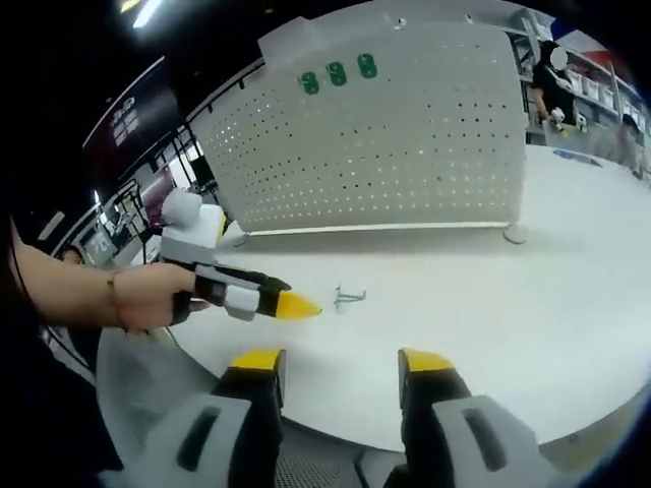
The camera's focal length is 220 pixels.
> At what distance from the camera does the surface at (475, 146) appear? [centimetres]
Around 26.8 cm.
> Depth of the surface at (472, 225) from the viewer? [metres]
Around 0.359 m.
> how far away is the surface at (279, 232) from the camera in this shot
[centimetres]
Around 56.5 cm.
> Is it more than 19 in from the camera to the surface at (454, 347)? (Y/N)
N.
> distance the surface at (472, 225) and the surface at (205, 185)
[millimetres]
Around 3183 mm.
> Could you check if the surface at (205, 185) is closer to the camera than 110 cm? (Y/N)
N.
